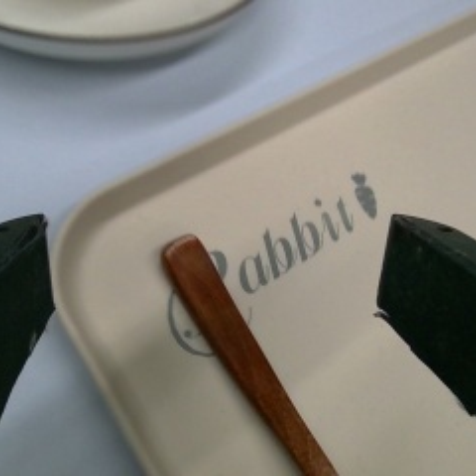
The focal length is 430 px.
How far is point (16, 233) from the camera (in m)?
0.09
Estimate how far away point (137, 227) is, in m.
0.16
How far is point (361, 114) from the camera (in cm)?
19.1
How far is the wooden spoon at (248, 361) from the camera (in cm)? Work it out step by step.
Real size ≈ 1.3 cm
Opposite edges: (228, 374), (263, 353)
Size in pixels = √((263 − 228)² + (374 − 353)²) = 41 px
Depth = focal length × real size / size in pixels = 430 × 1.3 / 41 = 13.6 cm
